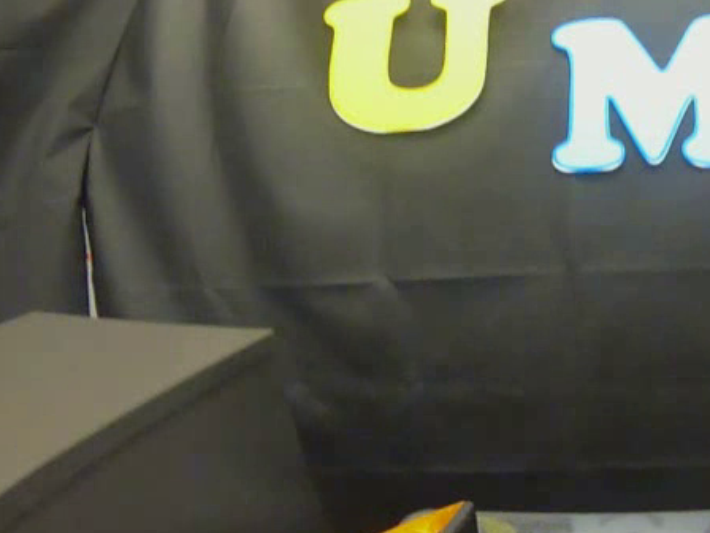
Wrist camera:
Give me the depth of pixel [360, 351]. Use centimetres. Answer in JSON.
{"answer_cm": 91.3}
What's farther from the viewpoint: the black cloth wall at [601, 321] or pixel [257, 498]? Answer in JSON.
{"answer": "black cloth wall at [601, 321]"}
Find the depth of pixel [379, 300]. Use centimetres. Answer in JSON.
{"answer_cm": 89.6}
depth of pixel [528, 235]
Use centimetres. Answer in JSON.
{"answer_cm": 78.9}
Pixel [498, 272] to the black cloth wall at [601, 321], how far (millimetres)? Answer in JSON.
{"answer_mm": 191}
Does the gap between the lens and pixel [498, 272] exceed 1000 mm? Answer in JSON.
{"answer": false}
